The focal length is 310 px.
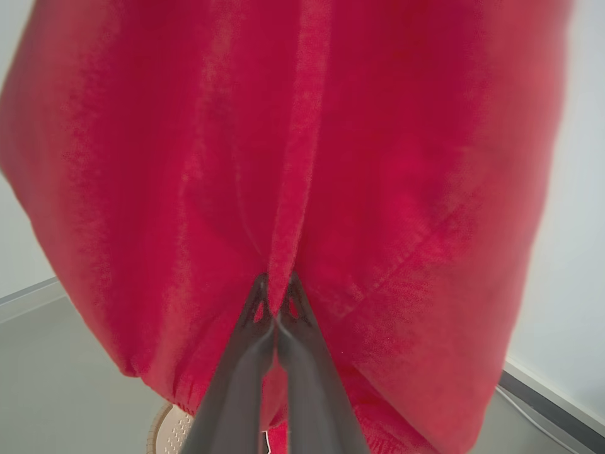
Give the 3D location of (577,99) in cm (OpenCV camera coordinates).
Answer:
(37.4, -17.2, 46.0)

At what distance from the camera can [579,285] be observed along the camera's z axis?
523mm

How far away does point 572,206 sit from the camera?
19.68 inches

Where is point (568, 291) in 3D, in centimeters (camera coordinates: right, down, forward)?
(43.8, 10.7, 53.7)

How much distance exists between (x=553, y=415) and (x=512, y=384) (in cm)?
8.0

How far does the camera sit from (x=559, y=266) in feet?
1.755

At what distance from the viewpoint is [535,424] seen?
2.029 ft

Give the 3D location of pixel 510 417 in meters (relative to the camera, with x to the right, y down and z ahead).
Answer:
(0.417, 0.383, 0.625)

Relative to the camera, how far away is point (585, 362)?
21.62 inches

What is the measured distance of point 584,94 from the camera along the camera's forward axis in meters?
0.453

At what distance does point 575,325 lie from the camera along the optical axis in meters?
0.544

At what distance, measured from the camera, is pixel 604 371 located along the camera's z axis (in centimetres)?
53.1

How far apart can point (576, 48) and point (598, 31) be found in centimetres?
2.7

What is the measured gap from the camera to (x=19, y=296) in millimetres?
526
